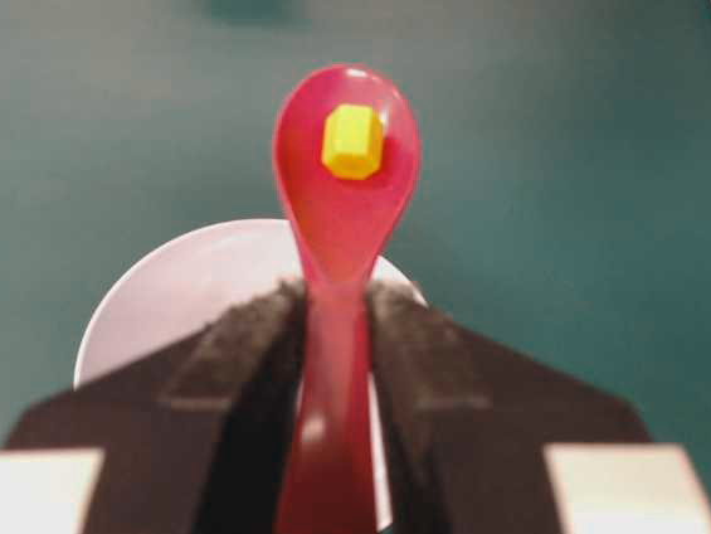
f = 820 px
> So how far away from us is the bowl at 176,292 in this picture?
It's roughly 14.7 in from the lens.
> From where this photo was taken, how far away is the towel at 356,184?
The camera can't see the towel from here.
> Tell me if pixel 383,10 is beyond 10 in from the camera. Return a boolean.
True
